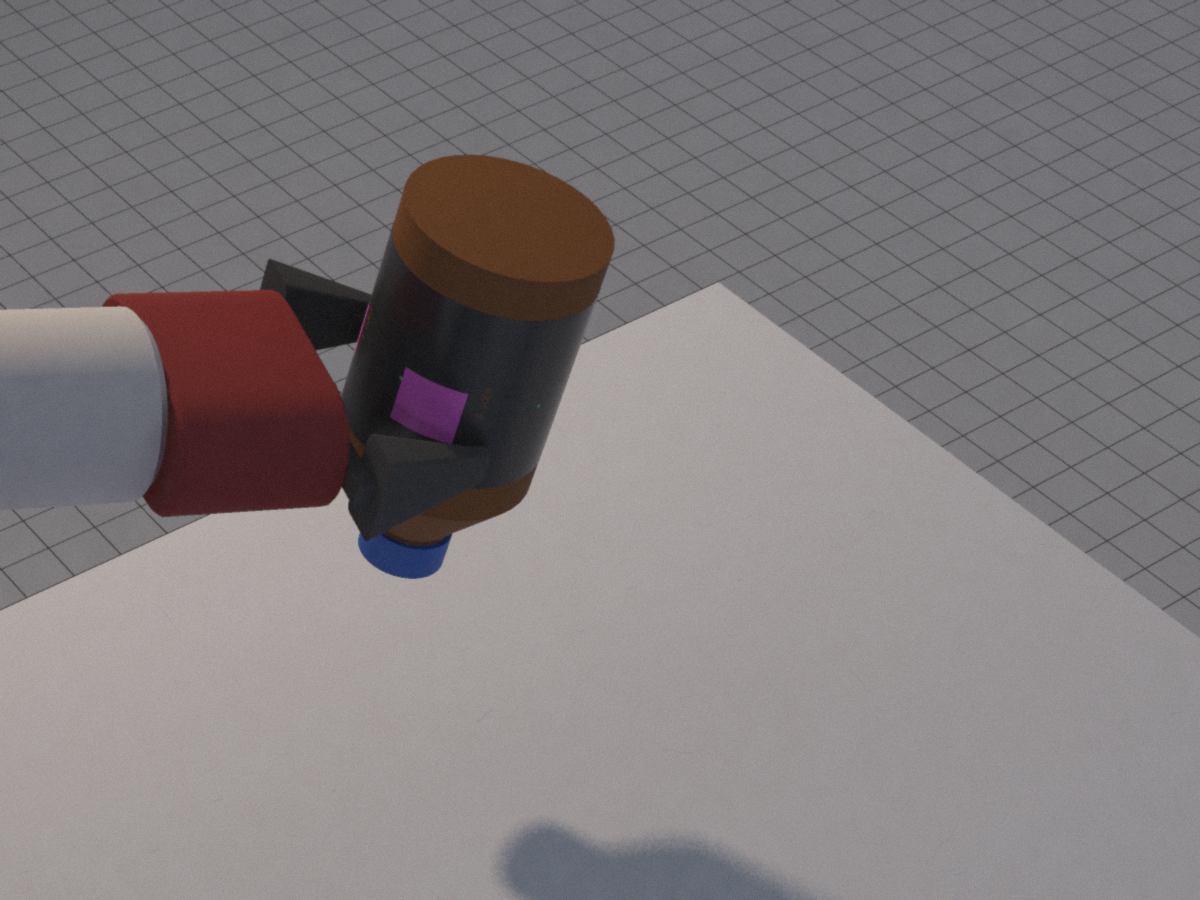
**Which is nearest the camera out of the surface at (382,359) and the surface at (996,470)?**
surface at (382,359)

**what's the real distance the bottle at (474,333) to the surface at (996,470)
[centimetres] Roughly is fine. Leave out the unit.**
178

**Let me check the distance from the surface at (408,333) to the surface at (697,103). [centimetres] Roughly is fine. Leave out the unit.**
224

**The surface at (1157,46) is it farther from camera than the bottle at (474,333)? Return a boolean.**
true

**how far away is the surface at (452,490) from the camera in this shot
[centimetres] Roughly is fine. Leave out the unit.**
92

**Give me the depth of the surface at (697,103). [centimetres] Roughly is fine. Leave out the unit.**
312

